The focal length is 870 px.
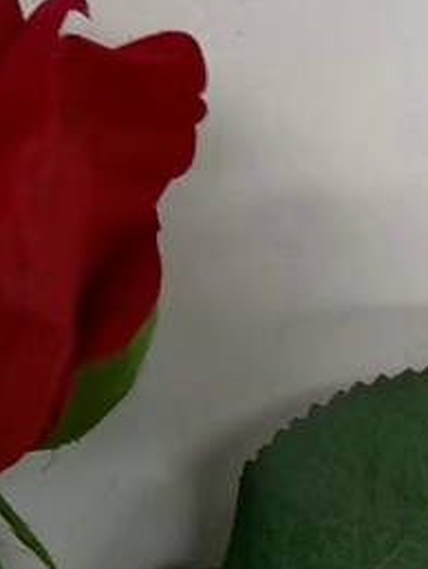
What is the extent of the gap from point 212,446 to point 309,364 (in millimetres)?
20

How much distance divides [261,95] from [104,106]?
4.0cm

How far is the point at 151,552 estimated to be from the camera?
14.0cm

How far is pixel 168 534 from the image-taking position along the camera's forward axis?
5.47 inches

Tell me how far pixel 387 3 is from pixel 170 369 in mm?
61

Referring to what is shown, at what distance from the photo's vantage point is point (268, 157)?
128 mm

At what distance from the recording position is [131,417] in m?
0.14

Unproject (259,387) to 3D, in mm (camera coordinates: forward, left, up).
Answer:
(134, -7, -16)

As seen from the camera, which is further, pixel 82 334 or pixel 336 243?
pixel 336 243

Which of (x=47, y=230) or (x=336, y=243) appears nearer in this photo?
(x=47, y=230)

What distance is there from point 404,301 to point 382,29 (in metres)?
0.04

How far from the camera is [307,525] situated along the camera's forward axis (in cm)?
11.8

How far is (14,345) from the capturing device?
8.2 centimetres

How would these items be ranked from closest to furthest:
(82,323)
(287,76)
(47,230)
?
(47,230)
(82,323)
(287,76)

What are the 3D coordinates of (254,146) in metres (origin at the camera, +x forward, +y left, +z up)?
(0.128, -0.006, 0.020)

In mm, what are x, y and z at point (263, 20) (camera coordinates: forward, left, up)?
(126, -7, 36)

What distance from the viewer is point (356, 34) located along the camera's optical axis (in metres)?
0.12

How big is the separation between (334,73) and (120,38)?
0.03 meters

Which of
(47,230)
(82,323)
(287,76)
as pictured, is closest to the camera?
(47,230)

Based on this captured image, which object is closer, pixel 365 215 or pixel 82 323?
pixel 82 323

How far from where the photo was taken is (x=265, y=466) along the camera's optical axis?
0.12m

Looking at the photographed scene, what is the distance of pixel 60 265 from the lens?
85mm
